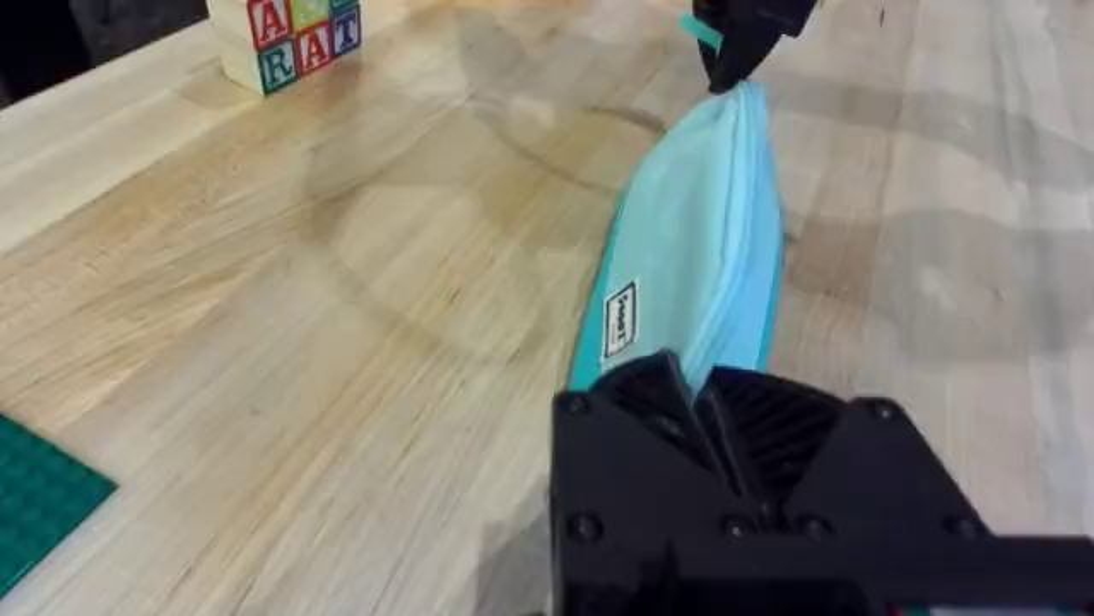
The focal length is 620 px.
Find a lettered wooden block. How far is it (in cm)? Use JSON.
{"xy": [282, 36], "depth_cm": 36.0}
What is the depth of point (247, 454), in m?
0.235
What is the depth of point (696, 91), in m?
0.459
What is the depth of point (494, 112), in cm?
40.0
